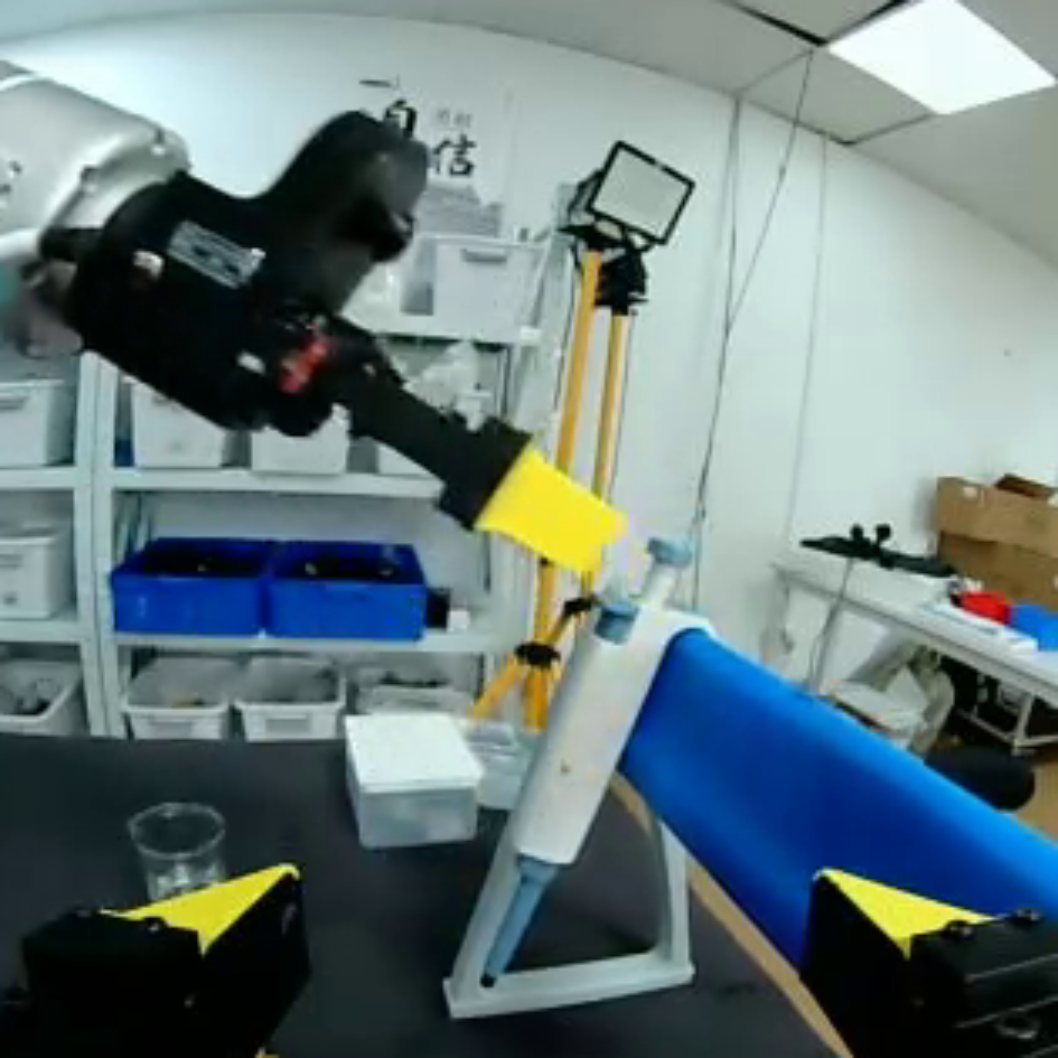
need width of the white box seen at (408,760)
Report lengths in metres.
~0.108 m.

